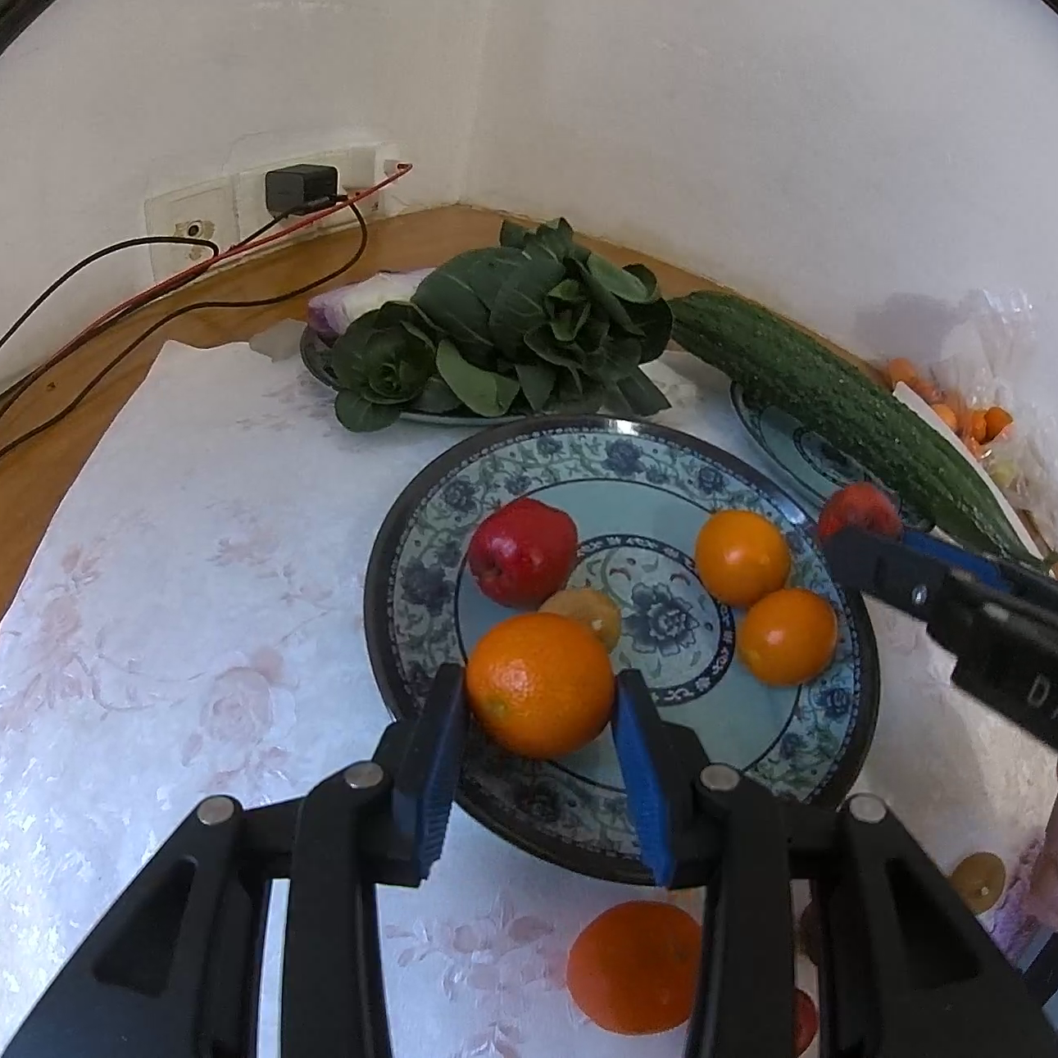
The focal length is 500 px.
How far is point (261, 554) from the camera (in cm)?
15.9
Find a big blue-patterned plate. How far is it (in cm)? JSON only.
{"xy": [640, 486], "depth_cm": 20.3}
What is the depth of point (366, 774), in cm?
7.5
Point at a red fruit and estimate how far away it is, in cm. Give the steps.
Location: (522, 552)
Edge pixels: (498, 602), (546, 505)
Size in pixels = sqrt((546 - 498)^2 + (602 - 505)^2) = 108 px
True size ≈ 3.1 cm
Depth = focal length * true size / size in pixels = 500 * 3.1 / 108 = 14.4 cm
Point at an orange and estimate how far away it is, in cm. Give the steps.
Location: (540, 682)
Edge pixels: (471, 708), (610, 661)
Size in pixels = sqrt((610 - 471)^2 + (708 - 661)^2) = 147 px
True size ≈ 3.3 cm
Depth = focal length * true size / size in pixels = 500 * 3.3 / 147 = 11.2 cm
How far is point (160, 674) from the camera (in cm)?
12.3
